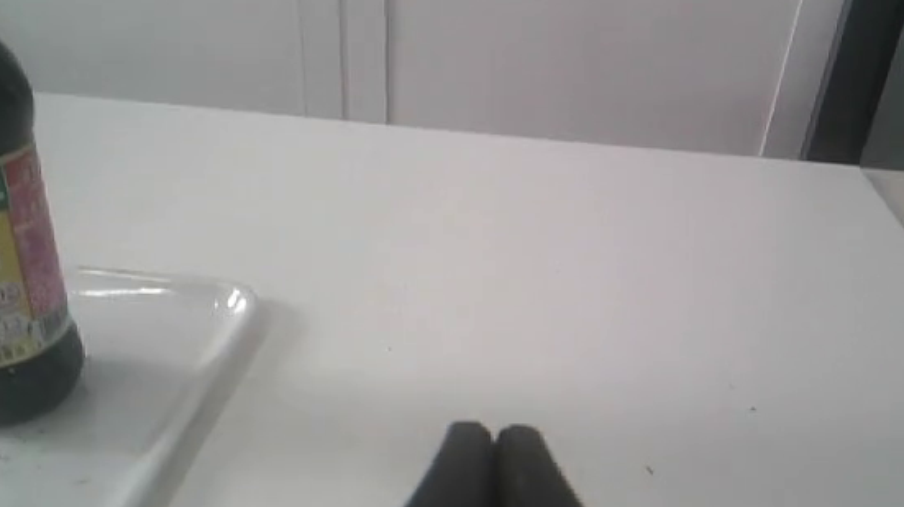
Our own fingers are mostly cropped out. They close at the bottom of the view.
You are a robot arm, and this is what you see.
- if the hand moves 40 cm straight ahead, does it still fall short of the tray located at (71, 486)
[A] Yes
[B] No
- B
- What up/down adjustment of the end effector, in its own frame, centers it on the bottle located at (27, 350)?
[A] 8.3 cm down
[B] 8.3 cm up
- A
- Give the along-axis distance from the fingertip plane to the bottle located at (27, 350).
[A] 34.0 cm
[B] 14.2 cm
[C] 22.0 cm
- C
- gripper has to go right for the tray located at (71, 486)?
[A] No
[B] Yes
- A
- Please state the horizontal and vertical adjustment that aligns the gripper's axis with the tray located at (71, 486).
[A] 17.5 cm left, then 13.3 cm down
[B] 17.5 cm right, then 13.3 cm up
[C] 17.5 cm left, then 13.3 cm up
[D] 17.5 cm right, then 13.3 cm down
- A
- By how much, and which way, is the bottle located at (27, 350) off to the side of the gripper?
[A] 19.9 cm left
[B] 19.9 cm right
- A
